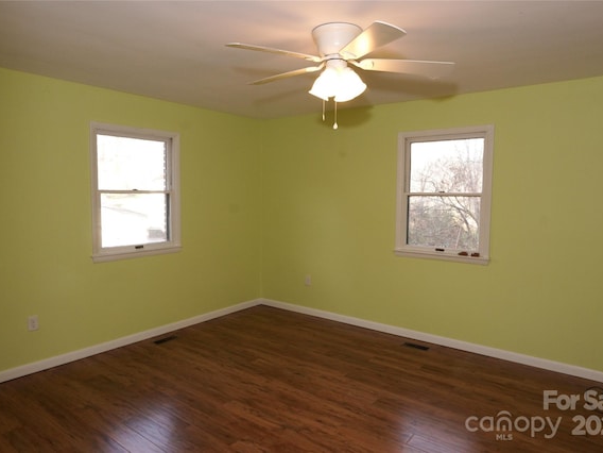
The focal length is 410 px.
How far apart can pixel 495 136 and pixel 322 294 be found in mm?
2514

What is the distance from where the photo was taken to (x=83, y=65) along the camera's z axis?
304 centimetres

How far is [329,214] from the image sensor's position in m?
4.73

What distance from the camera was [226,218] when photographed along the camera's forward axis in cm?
494

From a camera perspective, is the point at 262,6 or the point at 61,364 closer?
the point at 262,6

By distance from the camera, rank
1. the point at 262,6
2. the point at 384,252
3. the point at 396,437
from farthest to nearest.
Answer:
the point at 384,252 → the point at 396,437 → the point at 262,6

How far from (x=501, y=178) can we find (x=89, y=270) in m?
3.74

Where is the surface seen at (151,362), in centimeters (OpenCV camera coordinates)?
(-130, 118, 359)

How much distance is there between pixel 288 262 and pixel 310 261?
346 mm

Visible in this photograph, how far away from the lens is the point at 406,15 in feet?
6.90

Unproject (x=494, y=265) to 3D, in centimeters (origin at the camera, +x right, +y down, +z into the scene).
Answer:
(174, 35, 364)

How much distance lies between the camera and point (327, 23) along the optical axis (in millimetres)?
2098

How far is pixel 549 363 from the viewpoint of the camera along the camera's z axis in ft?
11.1

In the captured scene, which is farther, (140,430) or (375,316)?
(375,316)

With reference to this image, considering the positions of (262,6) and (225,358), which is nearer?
(262,6)

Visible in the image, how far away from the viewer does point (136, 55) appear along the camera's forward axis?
9.22ft

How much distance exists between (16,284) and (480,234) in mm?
3915

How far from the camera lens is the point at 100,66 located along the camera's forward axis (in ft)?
10.0

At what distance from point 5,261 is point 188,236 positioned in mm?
1681

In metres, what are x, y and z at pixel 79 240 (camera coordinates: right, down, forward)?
(-1.93, 0.12, 3.60)

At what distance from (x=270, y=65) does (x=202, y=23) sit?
0.79 meters

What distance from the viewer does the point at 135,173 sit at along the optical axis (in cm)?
406

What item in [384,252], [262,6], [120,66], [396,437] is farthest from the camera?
[384,252]
